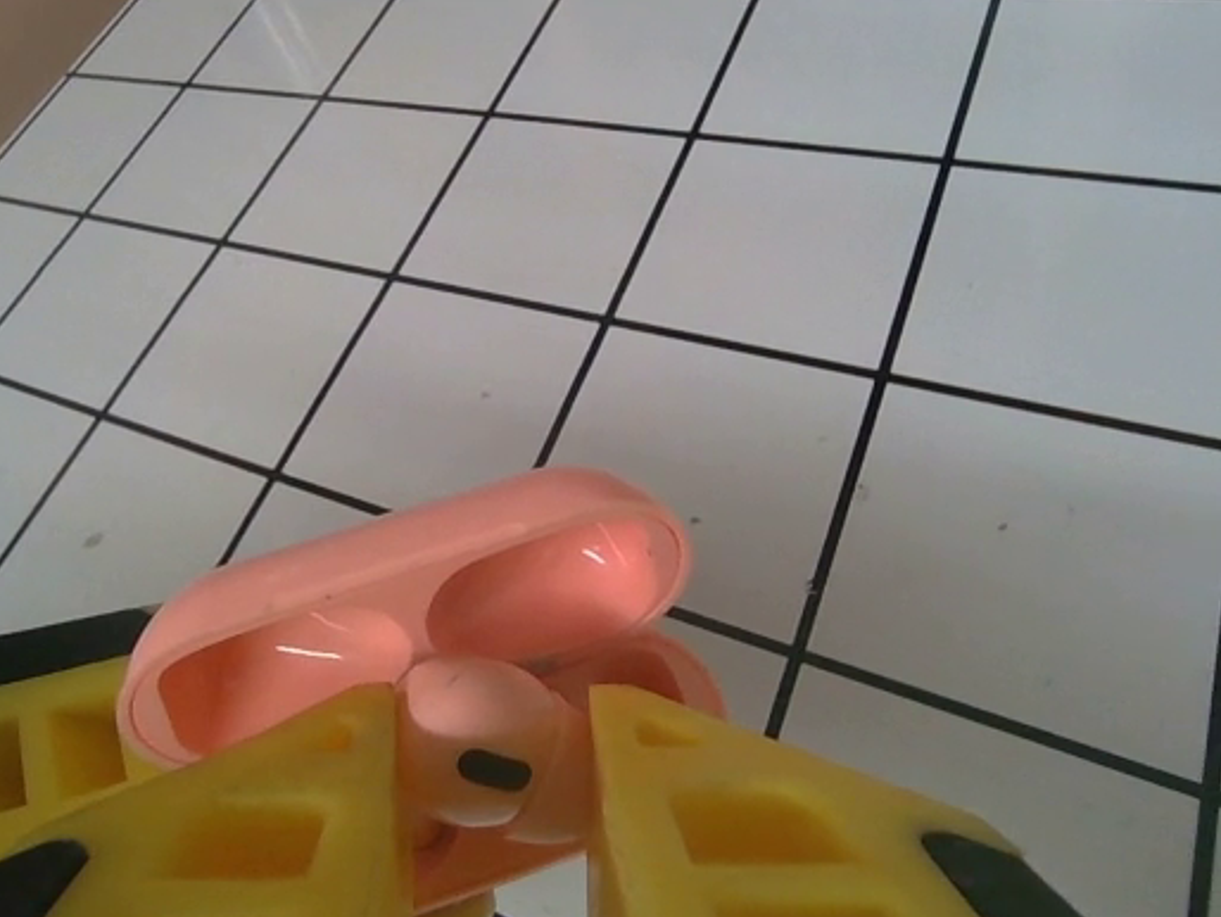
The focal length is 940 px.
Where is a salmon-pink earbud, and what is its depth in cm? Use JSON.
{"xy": [492, 744], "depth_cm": 8.4}
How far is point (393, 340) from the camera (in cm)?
38.5
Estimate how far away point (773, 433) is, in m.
0.31
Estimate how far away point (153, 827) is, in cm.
6.6
